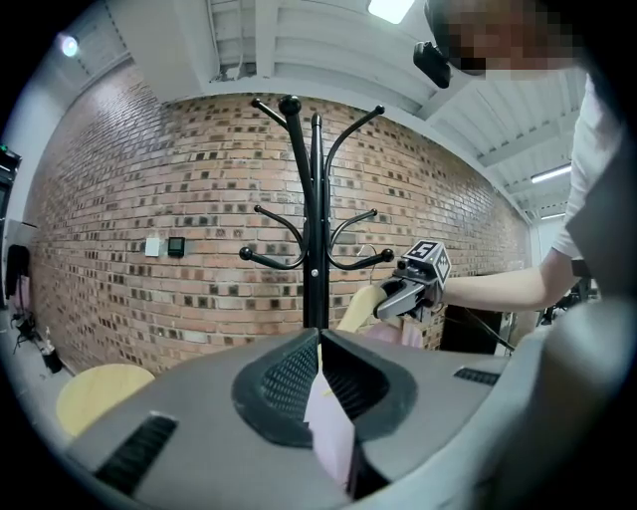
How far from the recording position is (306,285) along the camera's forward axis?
0.29m

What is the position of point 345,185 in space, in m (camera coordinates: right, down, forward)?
(0.140, -0.368, 0.765)

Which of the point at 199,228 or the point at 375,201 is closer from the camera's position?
the point at 199,228

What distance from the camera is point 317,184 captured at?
29.0 centimetres

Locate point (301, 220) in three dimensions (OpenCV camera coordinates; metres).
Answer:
(-0.091, -0.157, 0.702)

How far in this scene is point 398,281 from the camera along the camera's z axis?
0.917ft

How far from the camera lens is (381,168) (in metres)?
0.83

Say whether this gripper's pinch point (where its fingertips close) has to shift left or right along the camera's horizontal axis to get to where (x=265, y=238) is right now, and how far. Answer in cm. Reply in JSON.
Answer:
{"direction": "left", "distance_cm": 26.0}

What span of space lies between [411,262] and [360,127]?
102.6cm

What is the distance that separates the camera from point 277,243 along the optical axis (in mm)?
671

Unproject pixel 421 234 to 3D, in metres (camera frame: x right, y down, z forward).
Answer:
(0.671, -0.125, 0.877)

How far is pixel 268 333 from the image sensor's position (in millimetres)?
638

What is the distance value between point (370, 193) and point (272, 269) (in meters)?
0.67

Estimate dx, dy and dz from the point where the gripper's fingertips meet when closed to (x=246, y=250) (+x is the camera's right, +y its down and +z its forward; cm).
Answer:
(-12.4, -5.8, 11.1)

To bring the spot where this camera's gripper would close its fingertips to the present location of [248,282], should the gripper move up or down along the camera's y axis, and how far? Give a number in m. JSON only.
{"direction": "down", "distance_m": 0.078}

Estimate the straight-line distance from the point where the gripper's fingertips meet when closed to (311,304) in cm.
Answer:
17.5

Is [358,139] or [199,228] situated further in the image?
[358,139]

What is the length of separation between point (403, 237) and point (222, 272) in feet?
3.27

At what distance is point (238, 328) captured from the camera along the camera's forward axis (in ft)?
1.99

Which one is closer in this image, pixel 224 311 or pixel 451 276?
pixel 224 311

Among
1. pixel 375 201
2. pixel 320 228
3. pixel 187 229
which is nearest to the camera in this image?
pixel 320 228

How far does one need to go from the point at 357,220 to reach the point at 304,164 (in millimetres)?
242

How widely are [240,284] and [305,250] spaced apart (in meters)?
0.50

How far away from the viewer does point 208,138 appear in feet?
1.98

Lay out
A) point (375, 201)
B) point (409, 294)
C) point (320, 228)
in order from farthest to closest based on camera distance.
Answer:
1. point (375, 201)
2. point (320, 228)
3. point (409, 294)

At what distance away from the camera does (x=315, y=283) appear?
27.0cm

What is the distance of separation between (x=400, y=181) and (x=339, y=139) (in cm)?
77.8
